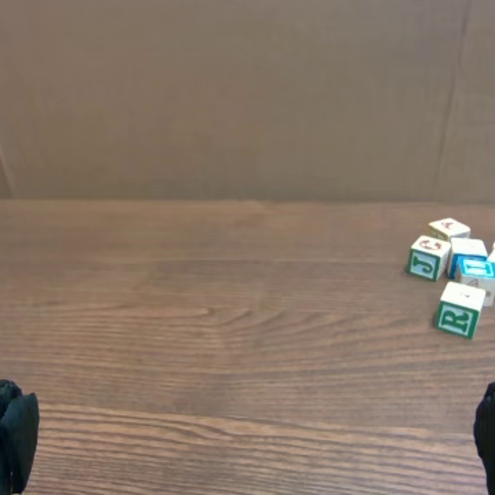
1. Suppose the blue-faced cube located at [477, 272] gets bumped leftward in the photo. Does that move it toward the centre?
yes
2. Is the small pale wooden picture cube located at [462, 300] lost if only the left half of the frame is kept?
yes
